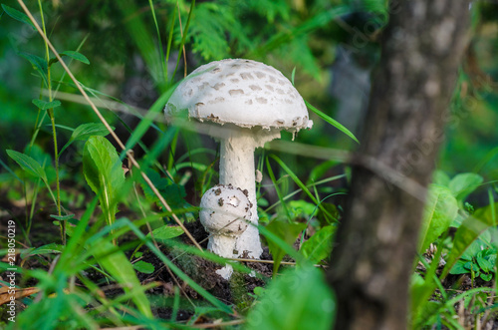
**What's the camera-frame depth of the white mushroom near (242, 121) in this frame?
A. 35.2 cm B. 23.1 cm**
A

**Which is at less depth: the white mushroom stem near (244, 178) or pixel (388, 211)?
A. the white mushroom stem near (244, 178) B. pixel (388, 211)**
B

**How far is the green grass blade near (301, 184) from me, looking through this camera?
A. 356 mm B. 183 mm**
A

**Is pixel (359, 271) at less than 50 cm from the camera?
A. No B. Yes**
B

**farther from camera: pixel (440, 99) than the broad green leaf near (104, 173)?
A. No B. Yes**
A

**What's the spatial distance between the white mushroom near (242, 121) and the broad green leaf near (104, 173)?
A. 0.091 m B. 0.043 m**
A

